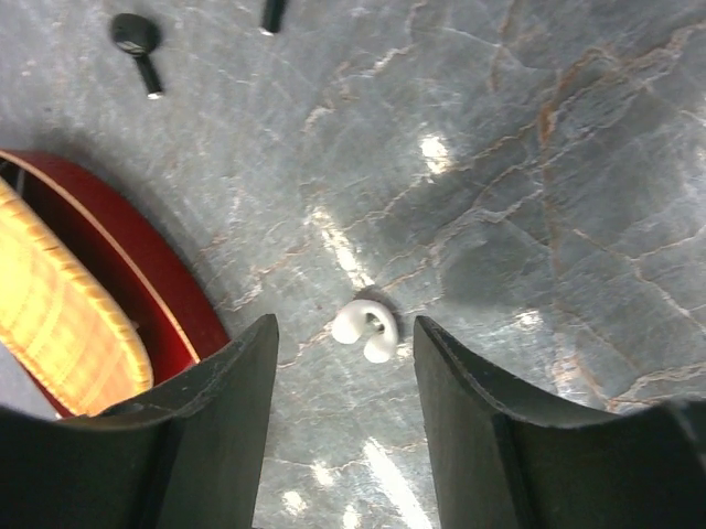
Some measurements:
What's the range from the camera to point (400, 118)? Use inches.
5.4 in
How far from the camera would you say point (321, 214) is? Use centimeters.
17.0 cm
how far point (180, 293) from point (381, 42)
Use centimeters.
15.7 cm
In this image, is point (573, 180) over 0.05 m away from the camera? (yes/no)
yes
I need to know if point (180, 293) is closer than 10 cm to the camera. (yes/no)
no
